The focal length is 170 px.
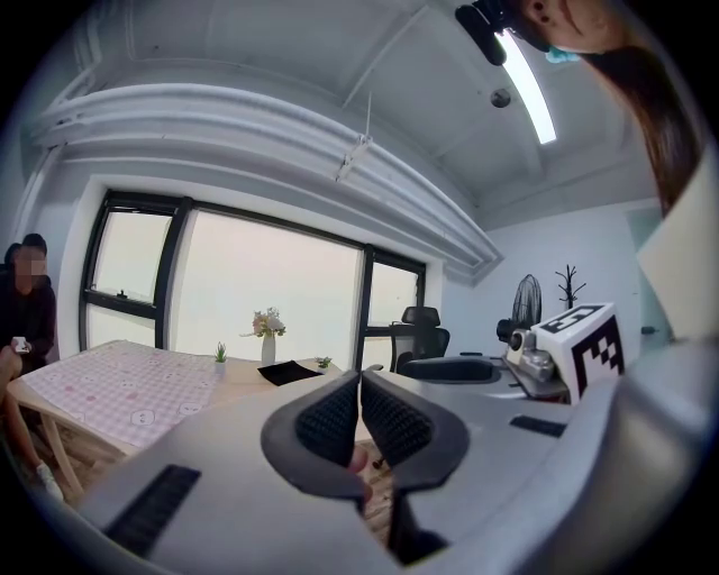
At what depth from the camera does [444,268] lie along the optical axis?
1.996 meters

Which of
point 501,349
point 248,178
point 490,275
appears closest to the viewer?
point 248,178

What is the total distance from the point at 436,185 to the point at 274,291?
2314mm

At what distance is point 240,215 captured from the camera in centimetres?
115.0

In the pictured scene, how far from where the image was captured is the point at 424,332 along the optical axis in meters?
1.468

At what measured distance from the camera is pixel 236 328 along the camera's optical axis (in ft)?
3.782

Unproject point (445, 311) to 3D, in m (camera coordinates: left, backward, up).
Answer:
(-1.091, -2.015, -0.315)

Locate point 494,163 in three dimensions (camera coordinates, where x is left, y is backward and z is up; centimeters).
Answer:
(-200.3, -177.8, 183.7)

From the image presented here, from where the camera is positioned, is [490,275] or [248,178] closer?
[248,178]

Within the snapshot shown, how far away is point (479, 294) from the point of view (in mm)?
2401

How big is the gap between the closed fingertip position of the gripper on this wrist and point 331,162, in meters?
1.194

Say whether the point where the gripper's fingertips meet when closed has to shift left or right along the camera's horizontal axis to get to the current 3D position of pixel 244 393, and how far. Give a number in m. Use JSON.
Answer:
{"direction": "left", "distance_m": 0.457}

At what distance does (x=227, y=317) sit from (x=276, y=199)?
3.188ft

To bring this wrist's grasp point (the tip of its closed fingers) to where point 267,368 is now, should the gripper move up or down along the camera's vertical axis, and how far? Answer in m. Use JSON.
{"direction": "down", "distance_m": 0.362}

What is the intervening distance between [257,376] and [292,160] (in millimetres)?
1276

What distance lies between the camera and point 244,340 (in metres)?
1.175

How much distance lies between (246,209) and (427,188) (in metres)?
1.422

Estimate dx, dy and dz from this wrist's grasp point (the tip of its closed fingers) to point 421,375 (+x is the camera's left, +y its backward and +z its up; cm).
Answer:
(-6.0, -5.8, -4.4)

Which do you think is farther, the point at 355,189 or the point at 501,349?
the point at 501,349

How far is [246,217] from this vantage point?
1.179 meters

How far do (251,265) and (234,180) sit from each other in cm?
66.0

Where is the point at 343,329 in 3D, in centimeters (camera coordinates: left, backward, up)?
(16.2, -162.8, -41.9)

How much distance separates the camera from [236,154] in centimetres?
83.9

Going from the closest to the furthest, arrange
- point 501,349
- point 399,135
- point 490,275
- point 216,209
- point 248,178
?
point 248,178, point 216,209, point 399,135, point 501,349, point 490,275

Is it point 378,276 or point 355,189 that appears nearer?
point 355,189

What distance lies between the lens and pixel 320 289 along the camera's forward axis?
154.2 cm

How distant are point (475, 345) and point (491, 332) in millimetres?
316
